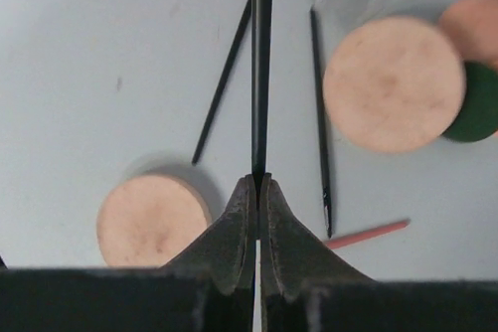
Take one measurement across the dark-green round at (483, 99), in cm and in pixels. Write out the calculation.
Actual size ≈ 4.7 cm
Endpoints: (472, 141), (493, 69)
Size in the image = √((493 - 472)² + (141 - 69)²) = 75 px
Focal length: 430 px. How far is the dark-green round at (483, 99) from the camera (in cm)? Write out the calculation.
Distance = focal length × actual size / size in the image = 430 × 4.7 / 75 = 26.9 cm
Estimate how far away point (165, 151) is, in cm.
32.7
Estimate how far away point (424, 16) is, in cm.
29.1
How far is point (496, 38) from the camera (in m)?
0.273
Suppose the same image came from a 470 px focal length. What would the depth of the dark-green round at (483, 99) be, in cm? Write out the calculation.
Distance = focal length × actual size / size in the image = 470 × 4.7 / 75 = 29.5 cm
